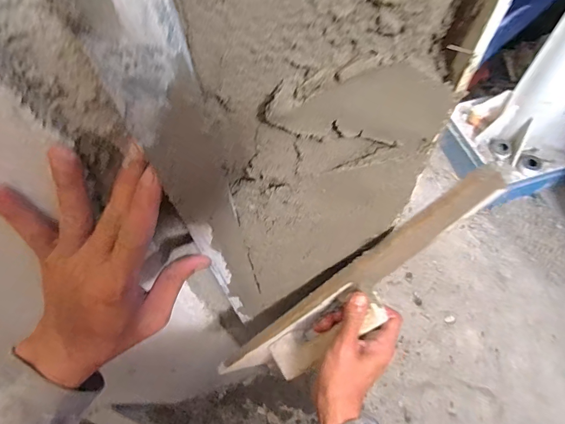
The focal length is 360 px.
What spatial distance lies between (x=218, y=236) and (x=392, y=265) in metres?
0.226

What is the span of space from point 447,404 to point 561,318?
0.649 meters

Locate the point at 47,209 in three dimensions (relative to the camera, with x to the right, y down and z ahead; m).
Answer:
(-0.164, -0.002, 0.249)

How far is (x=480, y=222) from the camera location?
5.935ft

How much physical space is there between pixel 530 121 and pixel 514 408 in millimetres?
1230

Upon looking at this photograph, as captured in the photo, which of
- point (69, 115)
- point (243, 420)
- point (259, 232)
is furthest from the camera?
point (243, 420)

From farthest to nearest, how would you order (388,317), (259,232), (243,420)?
(243,420) → (388,317) → (259,232)

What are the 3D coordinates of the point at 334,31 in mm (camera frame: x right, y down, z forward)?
(25, -86, 172)

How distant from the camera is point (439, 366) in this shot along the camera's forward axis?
1.471m

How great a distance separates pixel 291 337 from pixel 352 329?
0.106 metres

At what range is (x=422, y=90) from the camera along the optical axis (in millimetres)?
211

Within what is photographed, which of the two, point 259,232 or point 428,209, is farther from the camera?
point 428,209

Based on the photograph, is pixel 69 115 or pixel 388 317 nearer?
pixel 69 115

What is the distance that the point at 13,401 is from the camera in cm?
25.5

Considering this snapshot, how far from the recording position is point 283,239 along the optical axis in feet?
1.039

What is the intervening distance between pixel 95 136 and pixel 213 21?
0.380ft

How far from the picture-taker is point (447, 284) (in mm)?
1662

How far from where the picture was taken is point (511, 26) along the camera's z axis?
5.748 feet

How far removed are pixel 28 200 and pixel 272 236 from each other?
0.175 m

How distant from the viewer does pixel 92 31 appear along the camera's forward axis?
124 mm

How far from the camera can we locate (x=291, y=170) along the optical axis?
0.242 metres

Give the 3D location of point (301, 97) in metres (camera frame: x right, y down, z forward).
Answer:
(0.010, -0.060, 0.189)

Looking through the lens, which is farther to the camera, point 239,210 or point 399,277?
point 399,277
